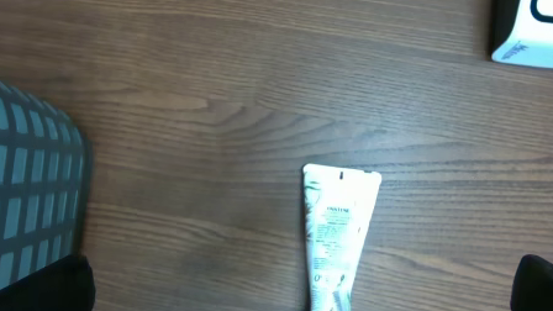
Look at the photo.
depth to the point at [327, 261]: 37.2cm.
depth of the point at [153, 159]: 42.1cm.
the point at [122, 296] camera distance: 41.6cm.
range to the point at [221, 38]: 42.3cm.
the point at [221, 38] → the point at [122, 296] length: 28.3cm.
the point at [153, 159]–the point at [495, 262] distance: 36.5cm.
